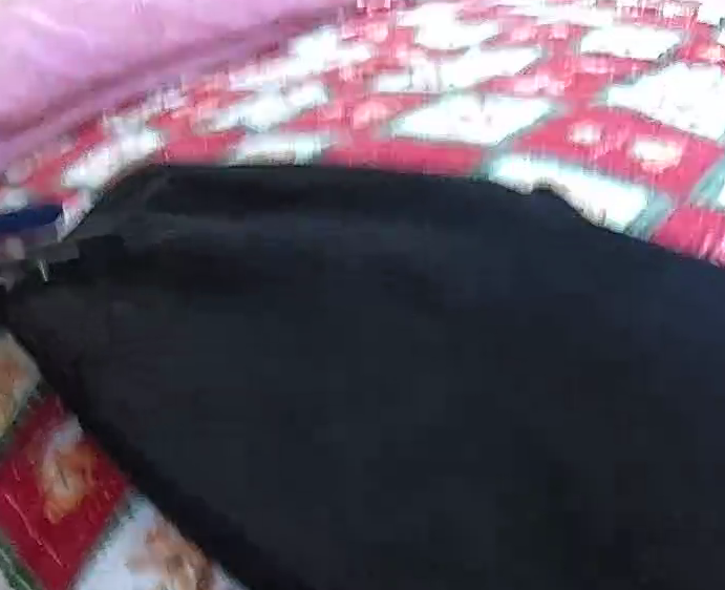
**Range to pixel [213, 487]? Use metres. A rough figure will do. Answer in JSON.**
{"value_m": 0.17}

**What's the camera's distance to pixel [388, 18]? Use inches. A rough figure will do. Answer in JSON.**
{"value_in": 32}

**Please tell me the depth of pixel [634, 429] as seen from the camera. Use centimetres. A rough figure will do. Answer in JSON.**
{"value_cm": 14}

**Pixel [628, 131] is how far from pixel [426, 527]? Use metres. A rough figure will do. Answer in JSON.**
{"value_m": 0.29}

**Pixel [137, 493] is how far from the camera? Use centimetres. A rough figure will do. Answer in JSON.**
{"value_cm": 20}

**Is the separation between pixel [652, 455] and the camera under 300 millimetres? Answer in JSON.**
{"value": true}

